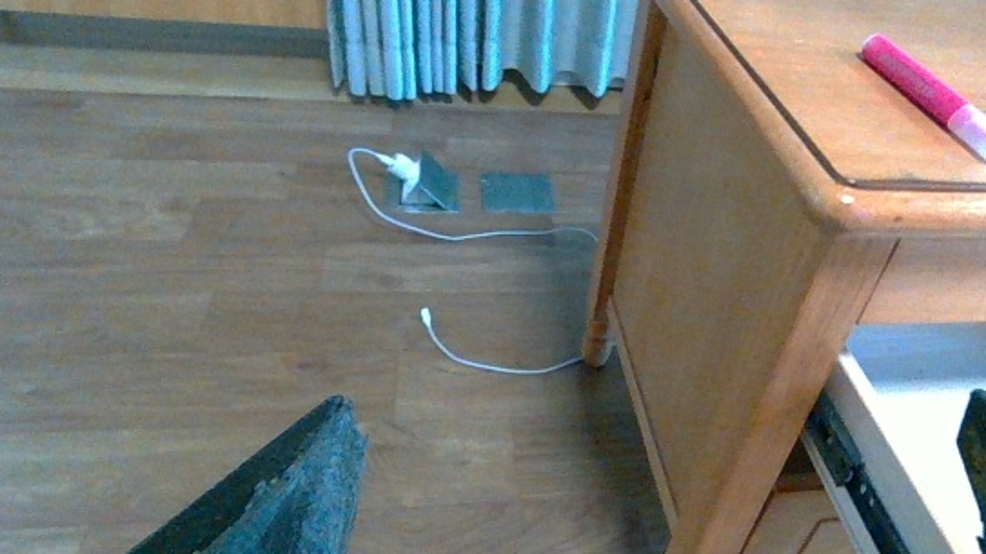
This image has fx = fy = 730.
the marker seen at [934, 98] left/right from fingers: right: 17.9 cm
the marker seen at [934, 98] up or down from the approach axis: down
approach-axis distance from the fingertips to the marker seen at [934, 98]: 30.2 cm
